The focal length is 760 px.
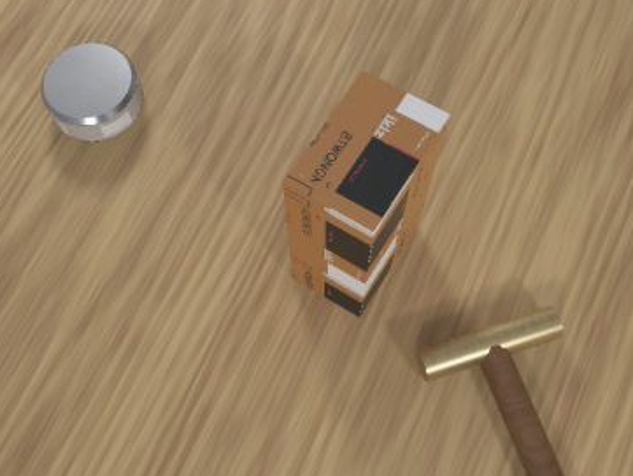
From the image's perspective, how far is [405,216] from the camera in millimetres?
550

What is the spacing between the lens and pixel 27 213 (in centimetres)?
65.2

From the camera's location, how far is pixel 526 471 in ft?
1.802

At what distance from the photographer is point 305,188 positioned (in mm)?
470

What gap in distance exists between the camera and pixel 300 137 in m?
0.680

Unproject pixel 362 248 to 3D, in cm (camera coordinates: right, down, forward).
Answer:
(2.9, 0.7, 49.0)

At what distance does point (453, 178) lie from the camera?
2.175 feet

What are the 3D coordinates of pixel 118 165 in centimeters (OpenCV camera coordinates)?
(-17.5, -6.3, 67.0)

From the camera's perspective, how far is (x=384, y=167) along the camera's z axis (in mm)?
475

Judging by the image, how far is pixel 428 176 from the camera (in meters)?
0.548

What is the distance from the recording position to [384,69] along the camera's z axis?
708 millimetres

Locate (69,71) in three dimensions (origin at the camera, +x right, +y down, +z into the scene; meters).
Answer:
(-0.216, -0.145, 0.668)
